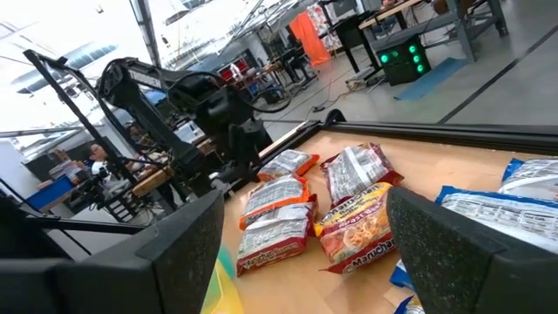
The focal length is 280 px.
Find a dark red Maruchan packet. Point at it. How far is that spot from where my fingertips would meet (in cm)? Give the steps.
Where the fingertips would meet: pixel (305, 203), depth ≈ 10.9 cm
Dark red Maruchan packet: pixel (359, 167), depth ≈ 44.2 cm
Forward = object depth - fingertip depth = 44.2 - 10.9 = 33.3 cm
Right of the fingertips ≈ 11.7 cm
Down from the fingertips ≈ -0.1 cm
Distance = √(forward² + right² + down²) = √(33.3² + 11.7² + (-0.1)²) = 35.3 cm
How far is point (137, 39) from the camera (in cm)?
400.5
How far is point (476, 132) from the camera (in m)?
0.388
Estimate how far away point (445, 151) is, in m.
0.416
